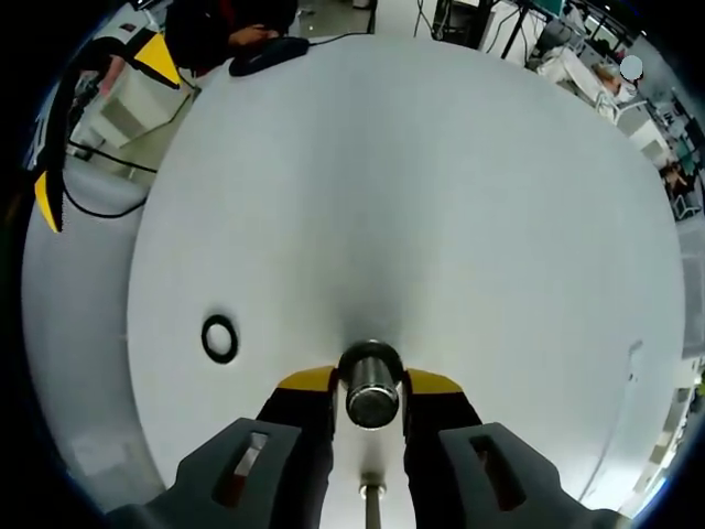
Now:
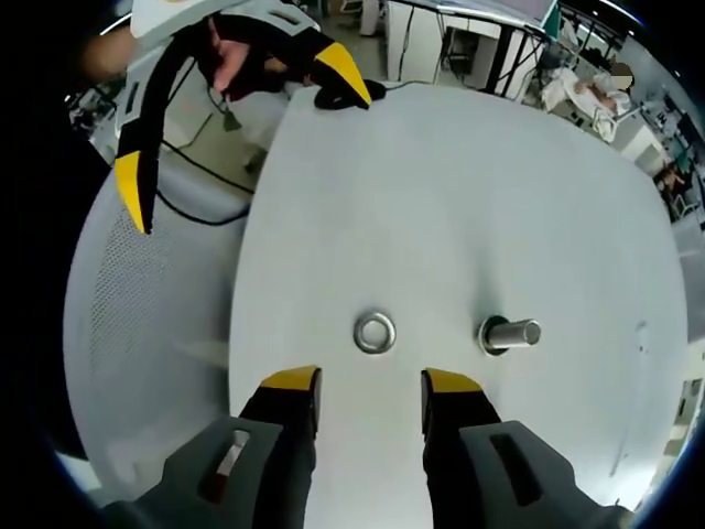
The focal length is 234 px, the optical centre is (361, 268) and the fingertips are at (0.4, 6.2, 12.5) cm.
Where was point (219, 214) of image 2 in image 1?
[122, 205]
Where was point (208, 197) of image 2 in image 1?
[112, 191]
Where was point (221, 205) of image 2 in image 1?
[124, 197]
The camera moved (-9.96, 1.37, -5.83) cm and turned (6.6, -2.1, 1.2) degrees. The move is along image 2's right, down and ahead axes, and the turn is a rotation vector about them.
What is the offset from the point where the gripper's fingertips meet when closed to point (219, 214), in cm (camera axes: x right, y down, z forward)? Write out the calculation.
Same point in image 1: (122, 205)
Lens distortion: too large to triangulate
Depth ≈ 21.5 cm
Right of the camera ≈ -15.4 cm
Down from the camera ≈ -5.8 cm
From the fingertips = (right, down, depth) - fingertips = (-15.4, -5.8, 21.5) - (0.4, 6.2, 12.5) = (-15.8, -12.0, 9.0) cm
Between the fingers? no
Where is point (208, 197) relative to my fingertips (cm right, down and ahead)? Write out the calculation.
Same point in image 1: (112, 191)
Lens distortion: too large to triangulate
Depth ≈ 20.0 cm
Right of the camera ≈ -16.2 cm
Down from the camera ≈ -7.4 cm
From the fingertips = (right, down, depth) - fingertips = (-16.2, -7.4, 20.0) - (0.4, 6.2, 12.5) = (-16.6, -13.6, 7.5) cm
Between the fingers? no
